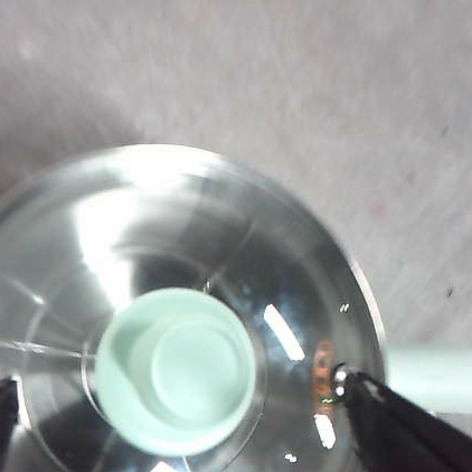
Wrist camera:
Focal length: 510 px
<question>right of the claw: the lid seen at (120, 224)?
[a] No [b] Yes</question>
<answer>a</answer>
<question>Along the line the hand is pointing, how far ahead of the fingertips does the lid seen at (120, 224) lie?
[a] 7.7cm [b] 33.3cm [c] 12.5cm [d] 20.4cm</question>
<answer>a</answer>
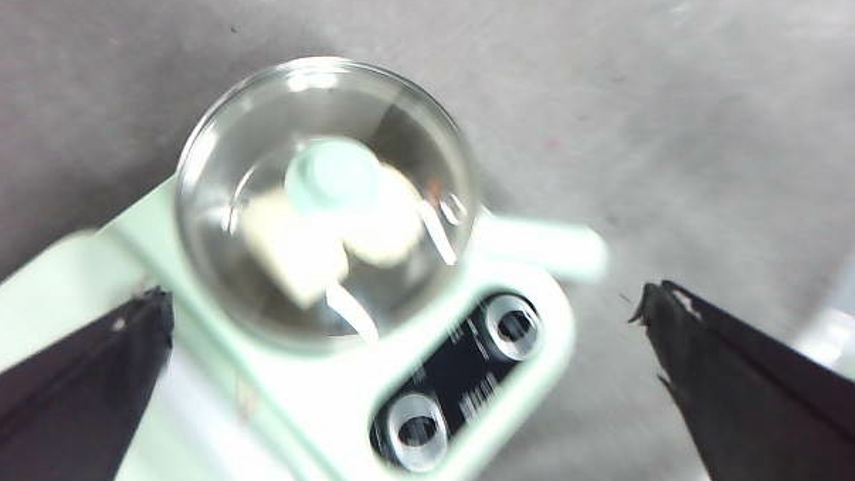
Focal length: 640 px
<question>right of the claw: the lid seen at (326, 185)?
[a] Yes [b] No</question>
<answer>b</answer>
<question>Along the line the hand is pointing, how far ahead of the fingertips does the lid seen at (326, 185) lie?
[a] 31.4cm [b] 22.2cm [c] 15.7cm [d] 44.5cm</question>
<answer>c</answer>
